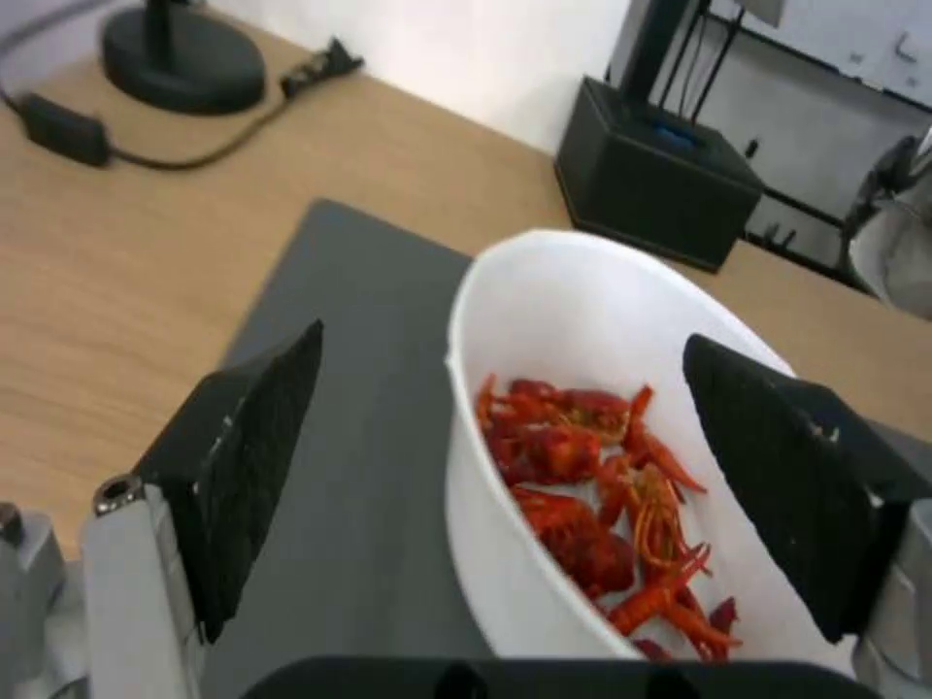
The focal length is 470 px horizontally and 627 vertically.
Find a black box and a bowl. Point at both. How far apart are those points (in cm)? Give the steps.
Black box: at (651, 181), depth ≈ 51.9 cm
Bowl: at (564, 309), depth ≈ 34.2 cm
Difference in the image plane ≈ 17.9 cm
Depth difference = 51.9 - 34.2 = 17.7 cm
Distance = √(difference in the image plane² + depth difference²) = √(17.9² + 17.7²) = 25.2 cm
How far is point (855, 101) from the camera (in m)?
2.58
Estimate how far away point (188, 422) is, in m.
0.09
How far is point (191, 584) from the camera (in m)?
0.08
